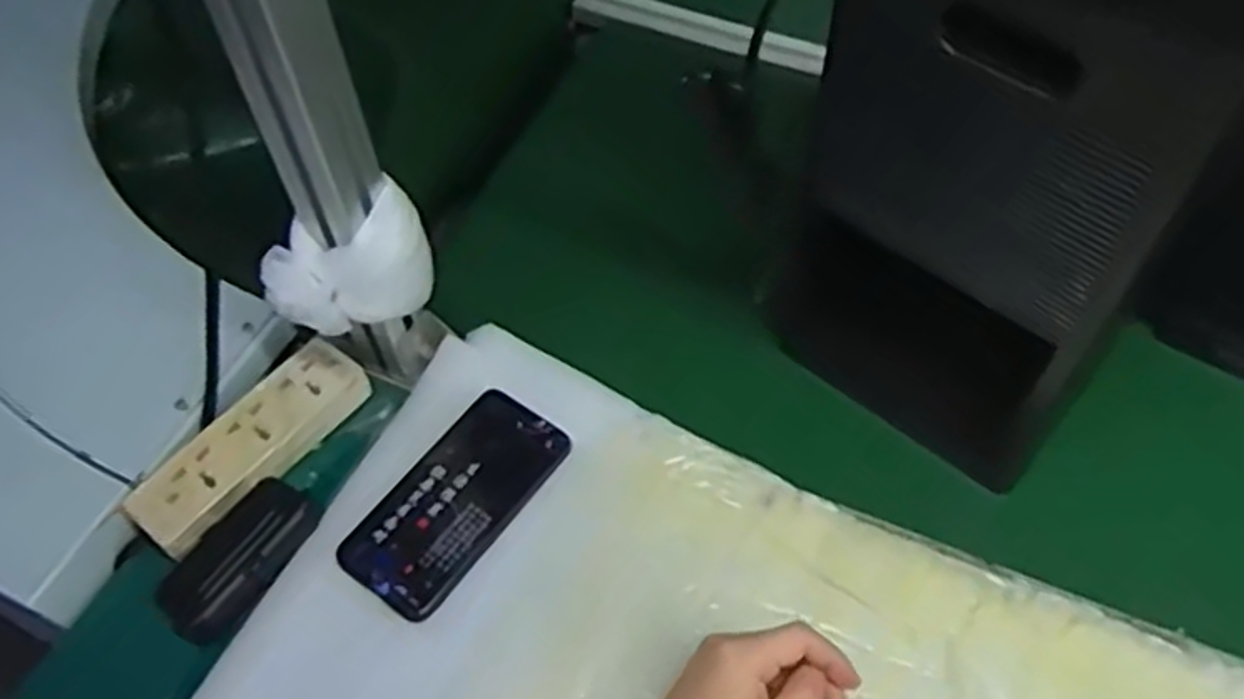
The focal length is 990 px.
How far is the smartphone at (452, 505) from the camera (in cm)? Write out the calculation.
Edge pixels: (530, 410), (374, 593)
Real size across the view ≈ 15.7 cm
Size in pixels = √((530 - 374)² + (593 - 410)²) = 240 px
Distance = focal length · real size / size in pixels = 990 · 15.7 / 240 = 64.8 cm
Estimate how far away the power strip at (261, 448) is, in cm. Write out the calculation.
Edge pixels: (145, 533), (353, 359)
Real size across the view ≈ 18.2 cm
Size in pixels = √((353 - 145)² + (533 - 359)²) = 271 px
Distance = focal length · real size / size in pixels = 990 · 18.2 / 271 = 66.5 cm
